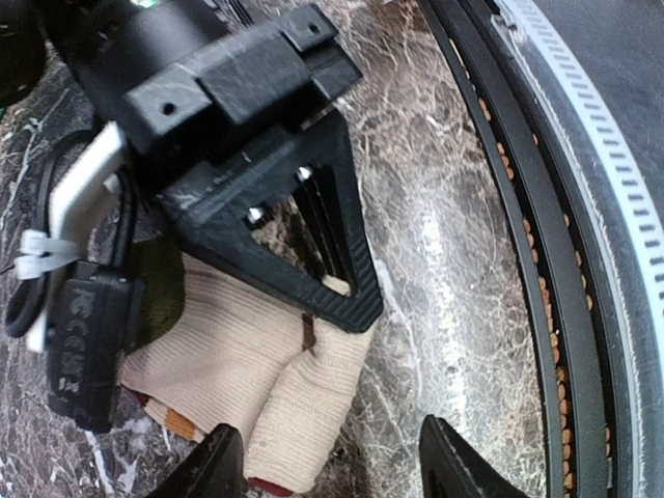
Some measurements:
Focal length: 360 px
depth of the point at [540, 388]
The camera is 0.140m from the point at [540, 388].

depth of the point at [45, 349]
The camera is 0.077m from the point at [45, 349].

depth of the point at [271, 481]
The camera is 0.114m from the point at [271, 481].

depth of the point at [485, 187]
The camera is 0.179m from the point at [485, 187].

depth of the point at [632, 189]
The camera is 0.171m from the point at [632, 189].

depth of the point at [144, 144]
The camera is 0.067m from the point at [144, 144].

